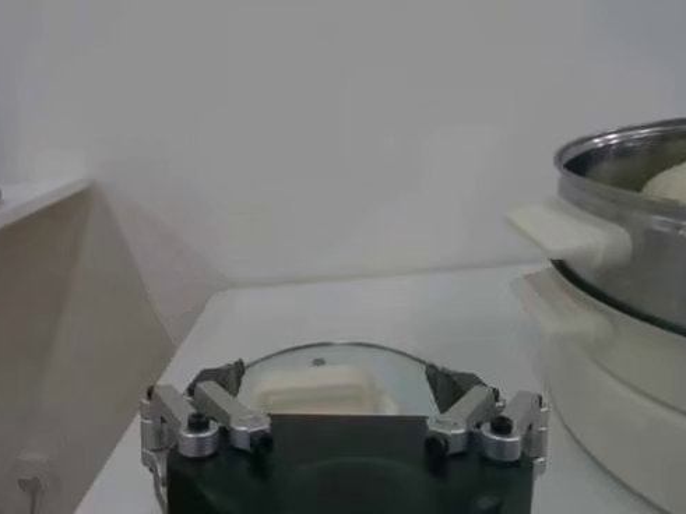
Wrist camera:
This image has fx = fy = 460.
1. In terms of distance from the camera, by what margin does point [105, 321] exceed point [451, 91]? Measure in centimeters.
17.2 centimetres.
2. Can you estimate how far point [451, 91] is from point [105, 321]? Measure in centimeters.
66.3 centimetres.
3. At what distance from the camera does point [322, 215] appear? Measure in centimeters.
67.3 centimetres.
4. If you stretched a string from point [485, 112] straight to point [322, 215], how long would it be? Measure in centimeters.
25.9 centimetres.
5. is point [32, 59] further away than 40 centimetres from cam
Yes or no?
Yes.
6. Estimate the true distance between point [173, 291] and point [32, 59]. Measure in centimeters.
38.8 centimetres.
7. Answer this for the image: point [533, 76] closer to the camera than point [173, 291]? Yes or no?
Yes.
